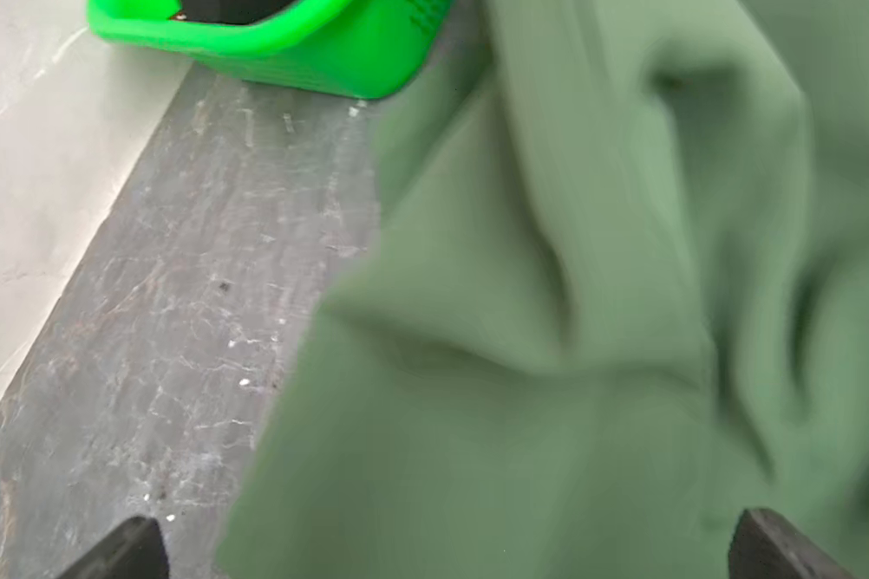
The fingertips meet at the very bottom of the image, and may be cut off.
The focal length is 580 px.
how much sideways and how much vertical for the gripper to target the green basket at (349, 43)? In its own frame, the gripper should go toward the green basket by 0.052 metres to the left and 0.032 metres up.
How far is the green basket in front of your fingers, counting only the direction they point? The remaining forward travel before the fingers are even with the green basket is 0.246 metres.
